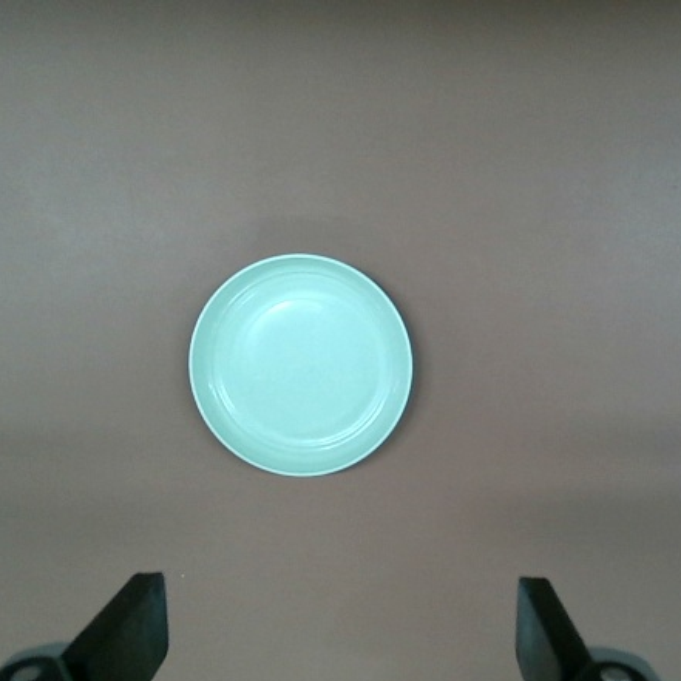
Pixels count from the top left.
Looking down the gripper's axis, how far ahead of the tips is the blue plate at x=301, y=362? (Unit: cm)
39.1 centimetres
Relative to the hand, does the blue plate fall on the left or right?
Left
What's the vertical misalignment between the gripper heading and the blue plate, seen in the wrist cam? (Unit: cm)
Up by 2.5 centimetres
